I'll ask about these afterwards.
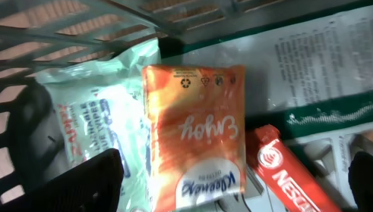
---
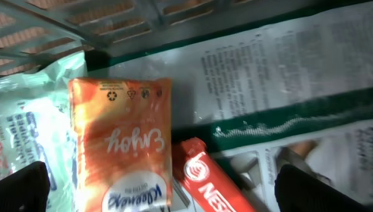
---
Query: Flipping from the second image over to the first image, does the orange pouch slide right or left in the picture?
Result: right
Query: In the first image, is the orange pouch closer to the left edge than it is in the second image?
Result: no
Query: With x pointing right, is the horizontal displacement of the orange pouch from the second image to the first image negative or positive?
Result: positive
